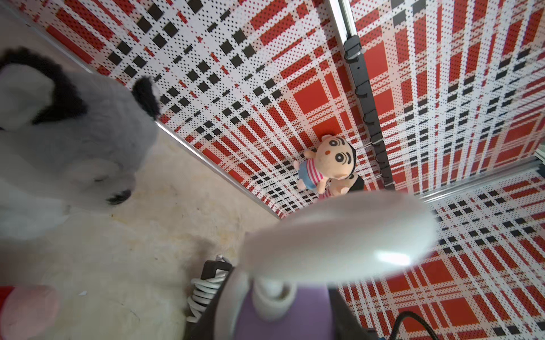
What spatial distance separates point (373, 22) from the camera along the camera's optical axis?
375 mm

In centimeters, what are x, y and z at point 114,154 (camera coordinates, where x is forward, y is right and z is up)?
(16.0, -13.5, 1.1)

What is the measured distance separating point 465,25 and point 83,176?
65.3cm

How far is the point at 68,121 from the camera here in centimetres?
13.4

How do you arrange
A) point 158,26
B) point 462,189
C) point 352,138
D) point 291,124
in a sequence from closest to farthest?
point 158,26
point 291,124
point 352,138
point 462,189

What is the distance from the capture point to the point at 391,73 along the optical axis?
450mm

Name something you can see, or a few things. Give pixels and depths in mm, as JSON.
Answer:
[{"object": "grey plush", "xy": [74, 132], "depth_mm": 137}]

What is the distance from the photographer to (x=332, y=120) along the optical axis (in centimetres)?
54.5

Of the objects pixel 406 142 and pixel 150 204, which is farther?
pixel 406 142

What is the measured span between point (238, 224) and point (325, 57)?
0.48m

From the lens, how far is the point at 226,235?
522mm

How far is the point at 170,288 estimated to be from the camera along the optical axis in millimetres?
345

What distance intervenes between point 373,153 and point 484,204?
0.53 meters

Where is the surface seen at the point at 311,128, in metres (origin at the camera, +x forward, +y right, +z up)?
(0.564, 0.106, 0.109)

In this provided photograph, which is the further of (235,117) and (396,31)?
(235,117)

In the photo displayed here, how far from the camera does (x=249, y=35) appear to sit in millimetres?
383

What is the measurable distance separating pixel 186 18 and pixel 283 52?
7.57 inches

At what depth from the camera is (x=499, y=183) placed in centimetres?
75.3
